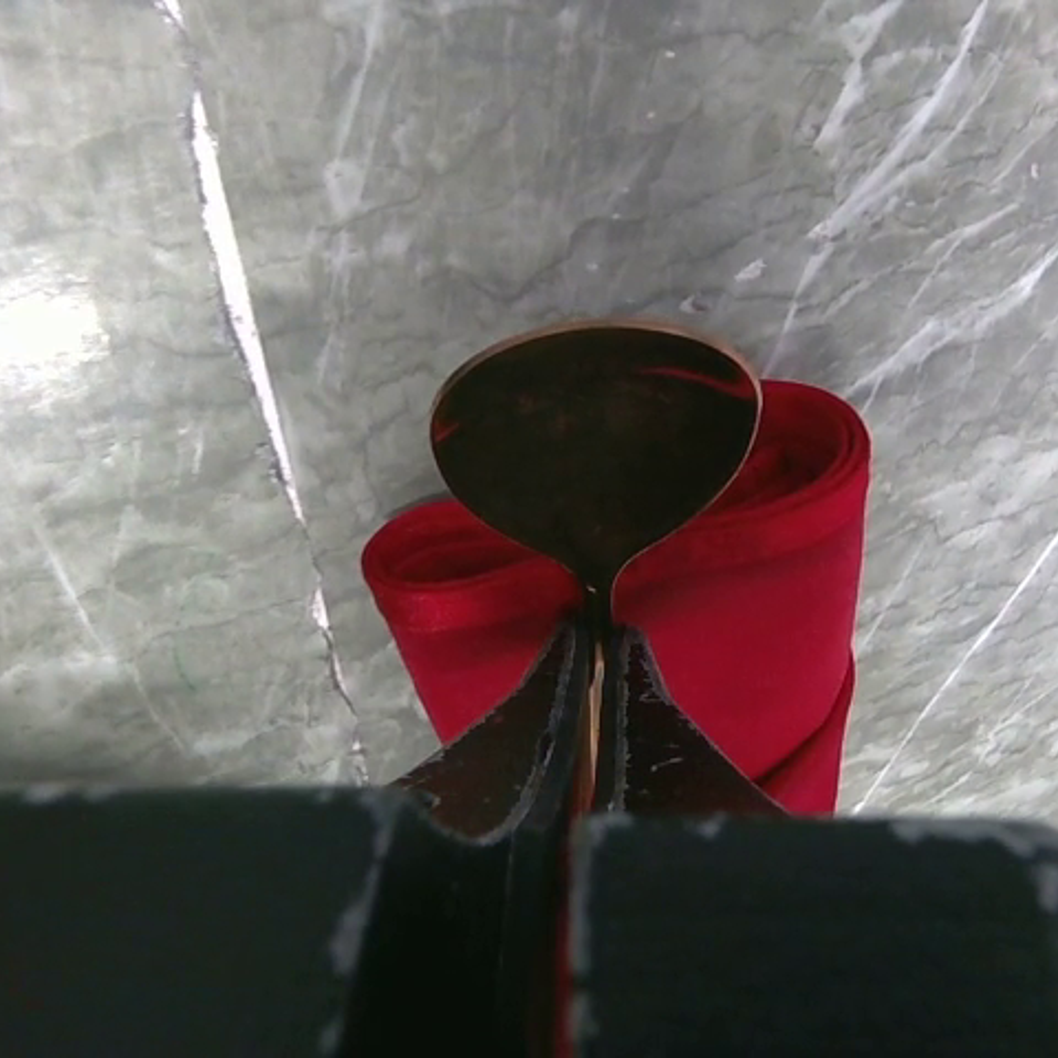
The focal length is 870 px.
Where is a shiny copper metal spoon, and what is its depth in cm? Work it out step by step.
Position in the image: (587, 435)
Edges: (502, 532), (706, 340)
Apparent size = √((706 - 502)² + (532 - 340)²) = 280 px
Real size ≈ 4.1 cm
Depth = focal length · real size / apparent size = 870 · 4.1 / 280 = 12.7 cm
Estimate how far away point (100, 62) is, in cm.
10.0
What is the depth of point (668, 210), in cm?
13.4
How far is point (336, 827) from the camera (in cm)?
3.3
